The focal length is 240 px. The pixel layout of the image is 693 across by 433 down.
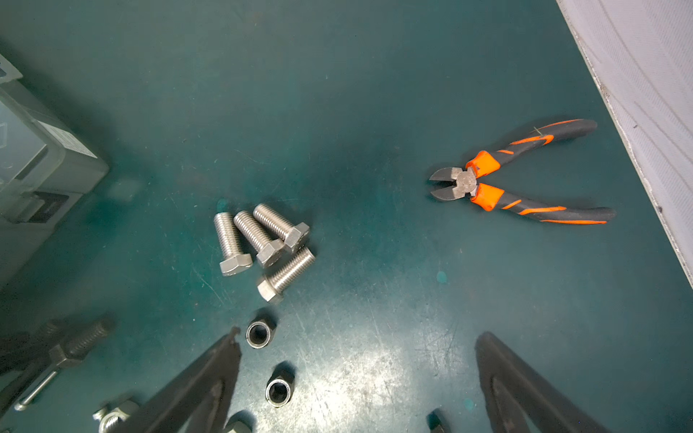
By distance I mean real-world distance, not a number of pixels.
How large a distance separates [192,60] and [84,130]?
123mm

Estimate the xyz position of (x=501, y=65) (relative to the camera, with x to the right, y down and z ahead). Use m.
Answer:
(0.147, -0.138, 0.249)

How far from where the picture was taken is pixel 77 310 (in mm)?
221

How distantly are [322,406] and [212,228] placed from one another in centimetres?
18.0

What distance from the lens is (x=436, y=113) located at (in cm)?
24.3

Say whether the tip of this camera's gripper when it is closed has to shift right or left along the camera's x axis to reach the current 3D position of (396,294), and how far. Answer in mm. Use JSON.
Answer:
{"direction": "right", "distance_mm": 37}

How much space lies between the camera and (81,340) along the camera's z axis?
0.211 meters

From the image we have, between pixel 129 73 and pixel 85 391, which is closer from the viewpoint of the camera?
pixel 85 391

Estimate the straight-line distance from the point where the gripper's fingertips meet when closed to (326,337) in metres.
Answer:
0.139

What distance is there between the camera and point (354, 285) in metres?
0.224

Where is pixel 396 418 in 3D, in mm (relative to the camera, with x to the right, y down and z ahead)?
(34, 170, 211)

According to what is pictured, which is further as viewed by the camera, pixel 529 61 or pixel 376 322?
pixel 529 61

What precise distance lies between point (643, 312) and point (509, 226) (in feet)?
0.456

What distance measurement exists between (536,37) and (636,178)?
16.4 cm

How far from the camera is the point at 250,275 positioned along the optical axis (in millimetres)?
225

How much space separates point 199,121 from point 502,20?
32.5 cm

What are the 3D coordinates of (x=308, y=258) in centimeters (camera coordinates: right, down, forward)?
(-4.3, 4.0, 21.5)

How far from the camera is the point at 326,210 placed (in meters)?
0.232

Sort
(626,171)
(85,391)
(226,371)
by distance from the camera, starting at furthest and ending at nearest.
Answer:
(626,171), (85,391), (226,371)

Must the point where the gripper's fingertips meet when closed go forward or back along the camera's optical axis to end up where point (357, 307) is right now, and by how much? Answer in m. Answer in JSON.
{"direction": "forward", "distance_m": 0.127}

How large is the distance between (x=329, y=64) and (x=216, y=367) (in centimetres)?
25.4

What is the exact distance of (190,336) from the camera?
219mm

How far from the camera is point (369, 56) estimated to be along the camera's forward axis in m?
0.250

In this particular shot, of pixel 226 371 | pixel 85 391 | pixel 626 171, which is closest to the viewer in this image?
pixel 226 371

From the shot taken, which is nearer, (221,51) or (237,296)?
(237,296)

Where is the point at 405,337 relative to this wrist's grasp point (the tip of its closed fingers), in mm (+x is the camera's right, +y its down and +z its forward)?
(44, 57, 124)

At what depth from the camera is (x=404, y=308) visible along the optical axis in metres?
0.221
